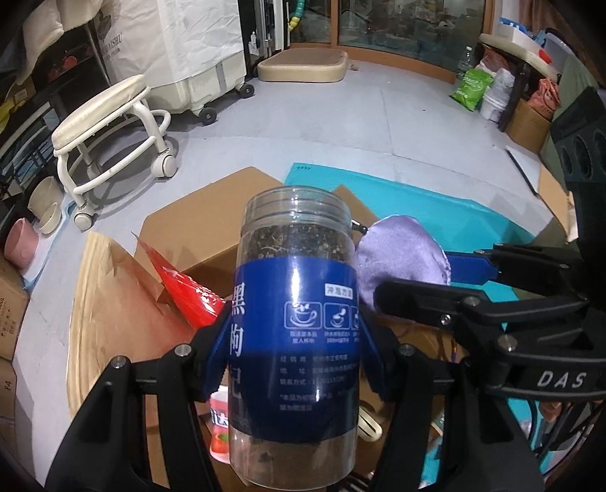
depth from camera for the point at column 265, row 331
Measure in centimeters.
8 cm

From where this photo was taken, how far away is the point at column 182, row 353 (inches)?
3 in

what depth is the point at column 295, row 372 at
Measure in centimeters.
7 cm

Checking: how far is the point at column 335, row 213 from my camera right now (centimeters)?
10 cm

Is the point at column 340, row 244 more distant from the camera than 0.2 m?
No

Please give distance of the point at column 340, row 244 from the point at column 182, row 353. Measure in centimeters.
8 cm

